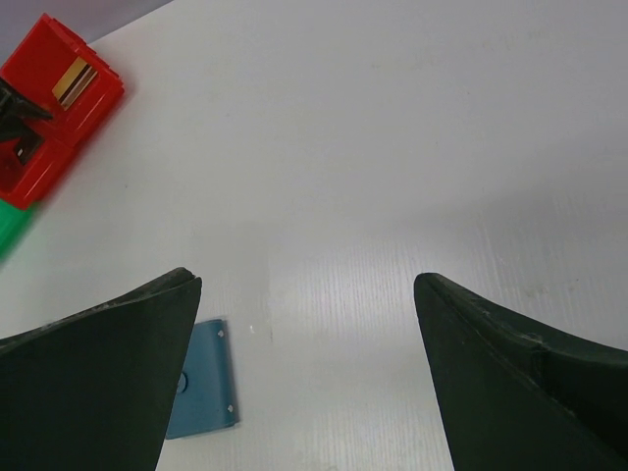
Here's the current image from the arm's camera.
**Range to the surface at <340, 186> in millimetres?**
The distance between the lens and the surface at <340, 186> is 391 millimetres.

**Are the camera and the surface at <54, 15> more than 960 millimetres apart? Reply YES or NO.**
NO

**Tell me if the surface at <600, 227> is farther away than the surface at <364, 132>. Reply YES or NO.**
NO

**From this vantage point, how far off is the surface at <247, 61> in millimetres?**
From the viewpoint of this photo, the surface at <247, 61> is 490 millimetres away.

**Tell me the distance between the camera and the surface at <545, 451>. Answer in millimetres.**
The camera is separated from the surface at <545, 451> by 70 millimetres.

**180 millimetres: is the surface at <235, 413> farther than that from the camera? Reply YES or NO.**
YES

